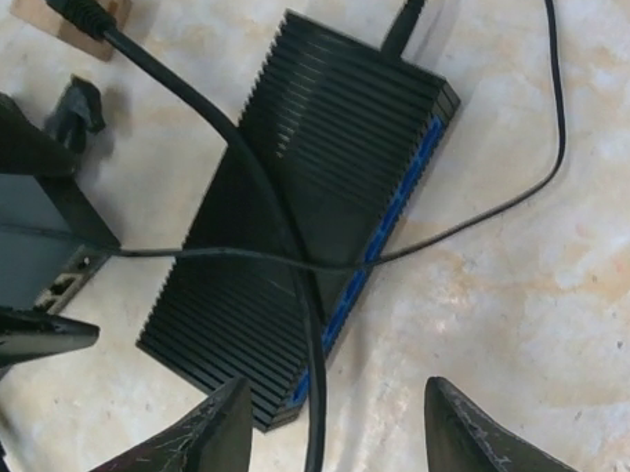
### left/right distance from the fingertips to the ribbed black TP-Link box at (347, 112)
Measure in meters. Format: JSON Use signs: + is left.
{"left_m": -0.002}

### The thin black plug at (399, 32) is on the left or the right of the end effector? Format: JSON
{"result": "right"}

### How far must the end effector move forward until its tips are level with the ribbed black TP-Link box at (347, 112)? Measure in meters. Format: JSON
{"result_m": 0.103}

